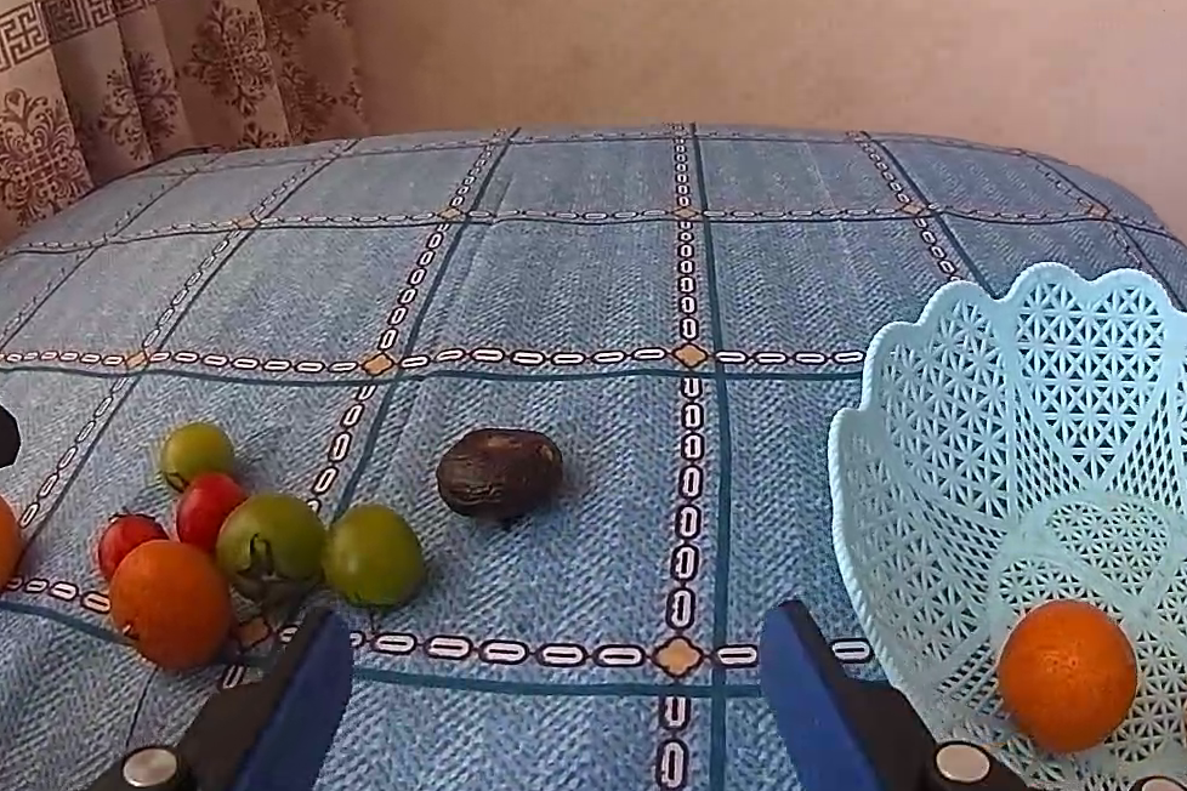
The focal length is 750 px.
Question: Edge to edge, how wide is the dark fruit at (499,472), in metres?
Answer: About 0.038 m

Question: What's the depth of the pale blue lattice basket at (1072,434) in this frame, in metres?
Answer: About 0.217 m

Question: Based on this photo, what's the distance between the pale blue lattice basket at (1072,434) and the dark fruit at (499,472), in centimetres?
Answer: About 19.8 cm

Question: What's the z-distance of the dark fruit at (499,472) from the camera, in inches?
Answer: About 8.6 in

